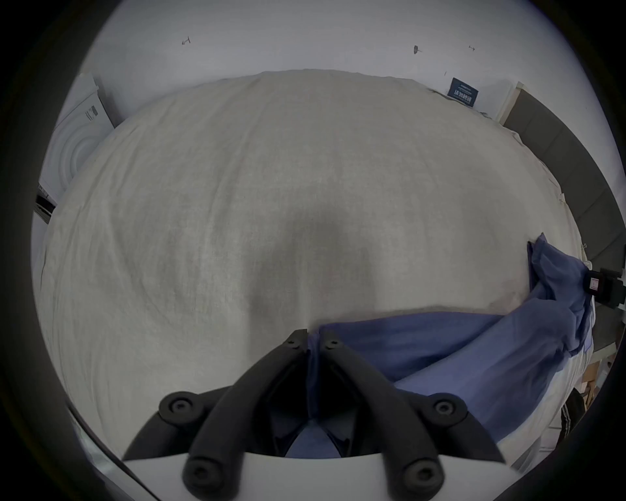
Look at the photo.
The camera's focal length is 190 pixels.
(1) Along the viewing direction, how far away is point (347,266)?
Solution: About 13.3 centimetres.
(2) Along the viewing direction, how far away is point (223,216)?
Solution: About 14.8 centimetres.
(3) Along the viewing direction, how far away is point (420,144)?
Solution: About 21.2 centimetres.
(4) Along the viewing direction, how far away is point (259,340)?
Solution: About 11.0 centimetres.
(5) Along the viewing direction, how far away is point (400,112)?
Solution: About 26.2 centimetres.
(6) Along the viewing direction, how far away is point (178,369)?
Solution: About 9.5 centimetres.
